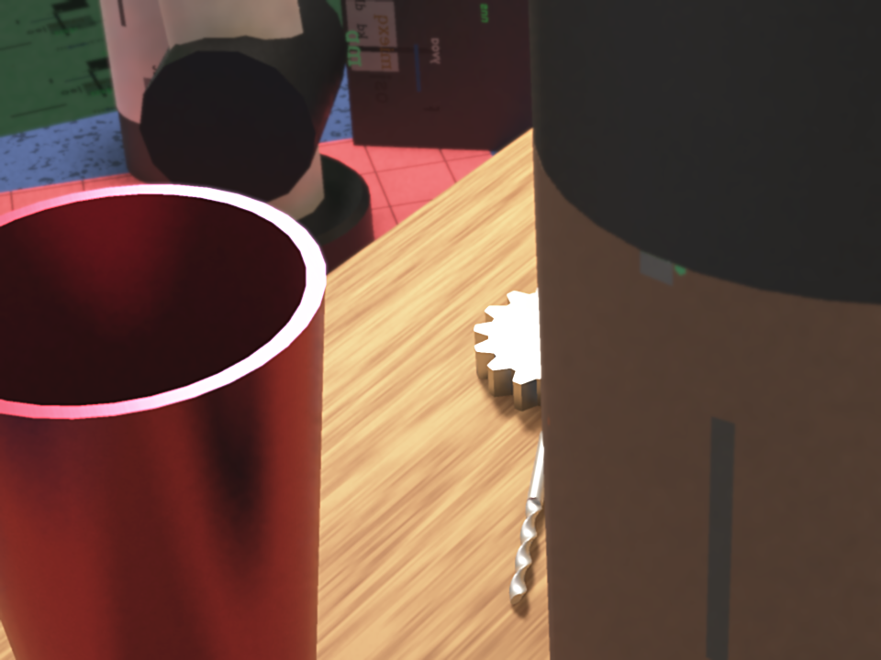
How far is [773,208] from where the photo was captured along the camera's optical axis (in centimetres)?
22.2

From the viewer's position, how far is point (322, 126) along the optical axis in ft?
3.425

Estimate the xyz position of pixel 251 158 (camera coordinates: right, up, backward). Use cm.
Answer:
(-9.4, 8.6, -102.7)

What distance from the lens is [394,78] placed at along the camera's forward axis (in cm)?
118.2

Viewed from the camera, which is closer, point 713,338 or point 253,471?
point 713,338

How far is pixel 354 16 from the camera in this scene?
116.4cm

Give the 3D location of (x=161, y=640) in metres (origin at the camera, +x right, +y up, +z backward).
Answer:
(-0.046, -0.052, -0.341)

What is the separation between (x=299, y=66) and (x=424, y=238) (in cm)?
49.0

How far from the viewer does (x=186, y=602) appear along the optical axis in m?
0.337

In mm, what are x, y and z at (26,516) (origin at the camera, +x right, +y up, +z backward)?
(-66, -30, -325)

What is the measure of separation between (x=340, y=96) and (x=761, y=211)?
3.470 ft

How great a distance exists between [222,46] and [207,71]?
0.015 m

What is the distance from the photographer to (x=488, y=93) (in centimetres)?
117.6

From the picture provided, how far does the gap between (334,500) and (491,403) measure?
49mm

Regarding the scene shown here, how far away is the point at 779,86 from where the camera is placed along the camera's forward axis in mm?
214

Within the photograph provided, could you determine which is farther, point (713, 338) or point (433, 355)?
point (433, 355)

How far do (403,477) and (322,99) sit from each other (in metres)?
0.597

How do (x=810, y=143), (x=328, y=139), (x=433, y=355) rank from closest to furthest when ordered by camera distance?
(x=810, y=143)
(x=433, y=355)
(x=328, y=139)

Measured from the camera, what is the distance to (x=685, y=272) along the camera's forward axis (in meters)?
0.233

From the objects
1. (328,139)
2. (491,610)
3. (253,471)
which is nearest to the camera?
(253,471)

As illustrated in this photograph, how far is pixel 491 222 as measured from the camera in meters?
0.549

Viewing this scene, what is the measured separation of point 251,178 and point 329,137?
19.6 cm

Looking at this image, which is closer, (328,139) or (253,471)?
(253,471)
